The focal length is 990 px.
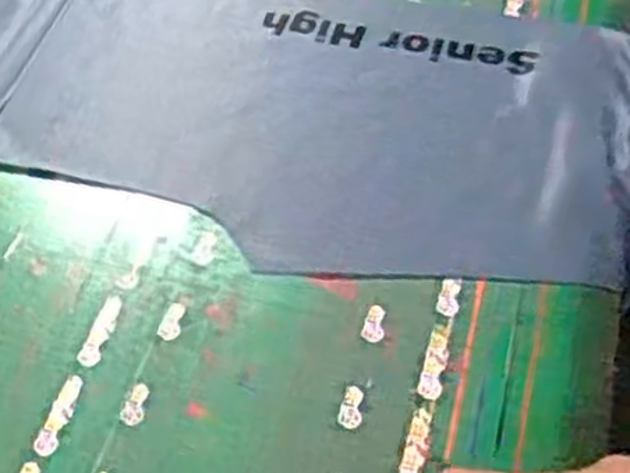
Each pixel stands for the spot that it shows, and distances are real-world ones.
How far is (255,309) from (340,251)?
89 millimetres

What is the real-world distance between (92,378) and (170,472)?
0.101 m

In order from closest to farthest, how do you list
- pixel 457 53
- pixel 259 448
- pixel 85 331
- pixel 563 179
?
1. pixel 259 448
2. pixel 85 331
3. pixel 563 179
4. pixel 457 53

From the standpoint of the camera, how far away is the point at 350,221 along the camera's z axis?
845mm

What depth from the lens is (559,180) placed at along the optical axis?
87.9 centimetres

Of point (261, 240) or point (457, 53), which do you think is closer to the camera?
point (261, 240)

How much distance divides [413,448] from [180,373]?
0.180 m

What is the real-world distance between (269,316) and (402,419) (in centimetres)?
13.3

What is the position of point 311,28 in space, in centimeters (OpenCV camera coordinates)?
(-0.4, -21.4, 101.8)

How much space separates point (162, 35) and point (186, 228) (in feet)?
0.908

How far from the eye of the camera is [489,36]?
1012mm

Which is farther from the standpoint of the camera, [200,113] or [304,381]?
[200,113]

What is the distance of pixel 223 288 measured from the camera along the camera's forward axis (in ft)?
2.616

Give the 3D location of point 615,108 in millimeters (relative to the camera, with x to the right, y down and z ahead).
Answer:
(280, -120, 937)

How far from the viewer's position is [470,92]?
954mm

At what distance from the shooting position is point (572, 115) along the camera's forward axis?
93.0 centimetres

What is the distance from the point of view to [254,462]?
2.280 ft

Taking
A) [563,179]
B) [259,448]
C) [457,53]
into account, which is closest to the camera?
[259,448]

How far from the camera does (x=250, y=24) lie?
1025 mm

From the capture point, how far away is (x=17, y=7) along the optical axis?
104.9 cm

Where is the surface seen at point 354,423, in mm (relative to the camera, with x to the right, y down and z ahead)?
(28, 134, 720)

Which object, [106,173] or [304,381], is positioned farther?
[106,173]

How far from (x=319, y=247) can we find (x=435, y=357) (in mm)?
140
